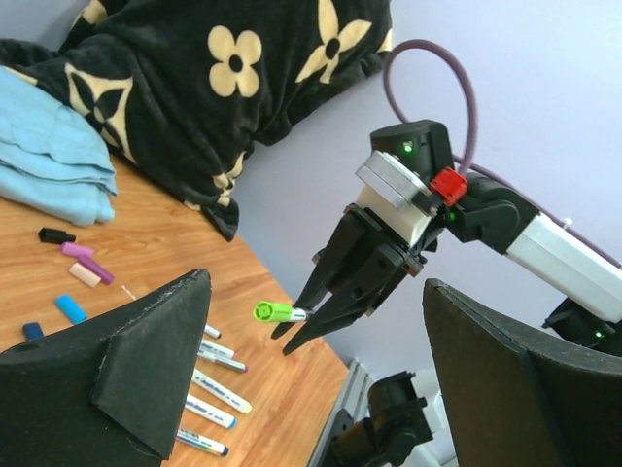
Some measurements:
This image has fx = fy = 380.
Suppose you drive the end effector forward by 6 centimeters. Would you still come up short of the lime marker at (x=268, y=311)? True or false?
False.

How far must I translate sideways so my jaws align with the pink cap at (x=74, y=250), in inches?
10.5 inches left.

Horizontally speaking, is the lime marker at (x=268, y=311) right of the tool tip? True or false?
False.

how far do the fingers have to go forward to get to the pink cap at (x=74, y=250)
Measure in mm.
163 millimeters.

